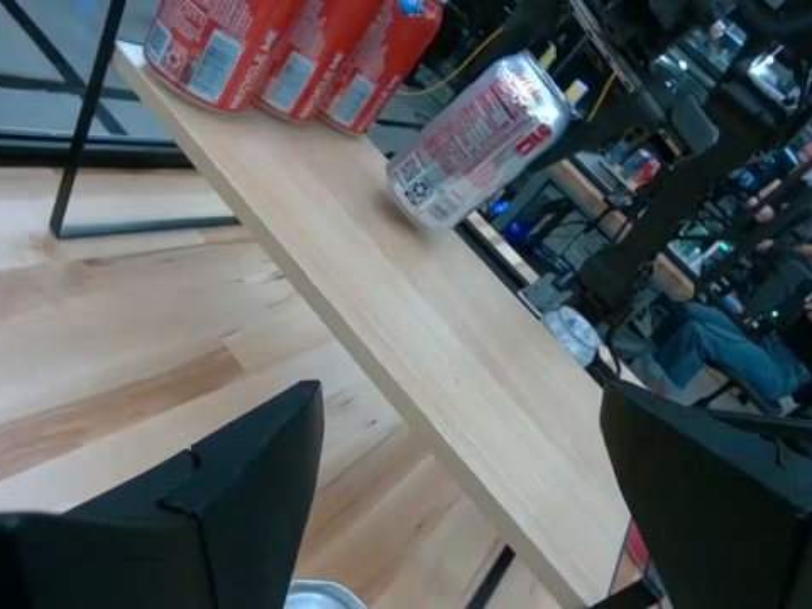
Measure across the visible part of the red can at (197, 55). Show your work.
Actual size ≈ 7.0 cm
Edge pixels: (146, 55), (273, 55)
Size in pixels = 273 − 146 = 127 px
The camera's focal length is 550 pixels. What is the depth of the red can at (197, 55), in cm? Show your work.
Depth = focal length × actual size ÷ size in pixels = 550 × 7.0 ÷ 127 = 30.3 cm
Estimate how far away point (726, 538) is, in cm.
7.0
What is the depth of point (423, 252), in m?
0.393
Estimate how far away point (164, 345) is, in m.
0.399
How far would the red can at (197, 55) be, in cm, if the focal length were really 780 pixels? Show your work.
Depth = focal length × actual size ÷ size in pixels = 780 × 7.0 ÷ 127 = 43.0 cm
